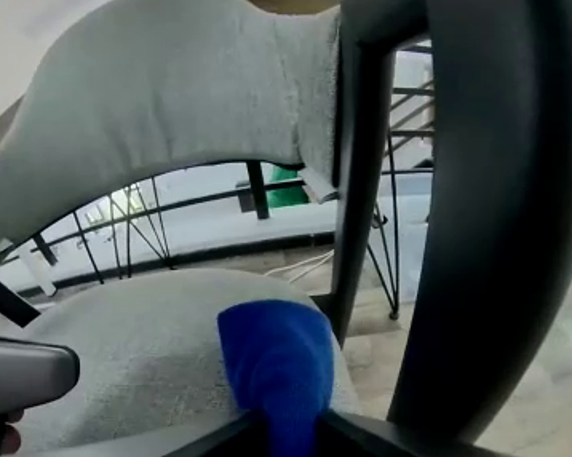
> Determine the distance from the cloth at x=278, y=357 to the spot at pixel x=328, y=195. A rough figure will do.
From the cloth at x=278, y=357 to the spot at pixel x=328, y=195 it is 5 inches.
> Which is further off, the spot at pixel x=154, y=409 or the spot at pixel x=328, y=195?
Of the spot at pixel x=154, y=409 and the spot at pixel x=328, y=195, the more remote from the camera is the spot at pixel x=328, y=195.
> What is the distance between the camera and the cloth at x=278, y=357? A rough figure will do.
The cloth at x=278, y=357 has a depth from the camera of 4 inches.
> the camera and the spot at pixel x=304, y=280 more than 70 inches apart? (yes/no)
No.
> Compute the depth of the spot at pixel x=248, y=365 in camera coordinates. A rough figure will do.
Relative to the camera, the spot at pixel x=248, y=365 sits at a depth of 4 inches.
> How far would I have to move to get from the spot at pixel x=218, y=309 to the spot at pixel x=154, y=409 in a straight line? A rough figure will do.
The straight-line distance between the spot at pixel x=218, y=309 and the spot at pixel x=154, y=409 is 4 inches.
